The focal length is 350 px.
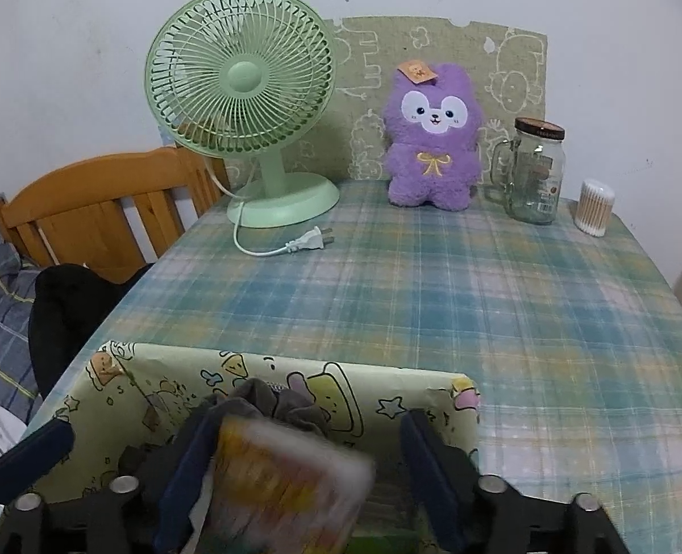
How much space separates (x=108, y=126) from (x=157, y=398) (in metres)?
0.682

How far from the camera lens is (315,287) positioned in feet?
1.163

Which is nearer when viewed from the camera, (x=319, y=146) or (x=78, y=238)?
(x=319, y=146)

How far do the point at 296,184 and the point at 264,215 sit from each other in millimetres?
95

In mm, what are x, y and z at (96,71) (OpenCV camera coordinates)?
(-478, -454, 500)

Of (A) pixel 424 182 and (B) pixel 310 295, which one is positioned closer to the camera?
(B) pixel 310 295

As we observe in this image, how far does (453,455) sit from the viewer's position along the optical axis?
0.082m

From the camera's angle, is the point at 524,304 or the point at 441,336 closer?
the point at 441,336

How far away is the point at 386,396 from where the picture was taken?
0.466 feet

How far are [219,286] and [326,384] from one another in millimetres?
260

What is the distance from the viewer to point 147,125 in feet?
1.877

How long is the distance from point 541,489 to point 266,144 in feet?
1.411

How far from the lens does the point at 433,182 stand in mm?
455

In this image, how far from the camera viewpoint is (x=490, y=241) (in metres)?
0.409

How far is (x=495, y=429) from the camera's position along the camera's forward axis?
211 millimetres

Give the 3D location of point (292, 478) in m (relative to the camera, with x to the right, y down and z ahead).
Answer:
(-0.014, 0.060, 0.092)

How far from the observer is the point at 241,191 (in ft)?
1.782

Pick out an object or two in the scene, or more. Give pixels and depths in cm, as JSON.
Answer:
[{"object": "grey sock", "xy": [265, 398], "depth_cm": 15.1}, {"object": "pale yellow cartoon-print box", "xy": [174, 373], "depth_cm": 16.0}, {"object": "colourful cartoon-print pack", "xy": [282, 520], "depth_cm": 8.7}]
